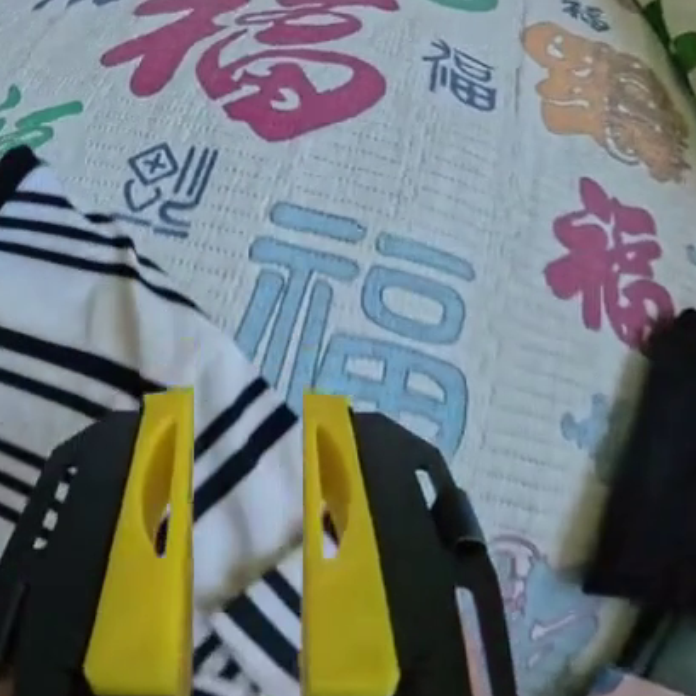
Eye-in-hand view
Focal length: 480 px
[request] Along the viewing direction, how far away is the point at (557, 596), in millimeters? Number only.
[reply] 246
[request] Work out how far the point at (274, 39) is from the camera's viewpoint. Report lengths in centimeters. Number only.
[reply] 31.9
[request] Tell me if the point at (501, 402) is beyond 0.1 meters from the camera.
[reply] Yes
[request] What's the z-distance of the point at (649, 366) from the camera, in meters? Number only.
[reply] 0.303
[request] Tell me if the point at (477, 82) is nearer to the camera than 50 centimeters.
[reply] Yes
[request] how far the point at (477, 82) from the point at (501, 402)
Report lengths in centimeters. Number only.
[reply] 24.7
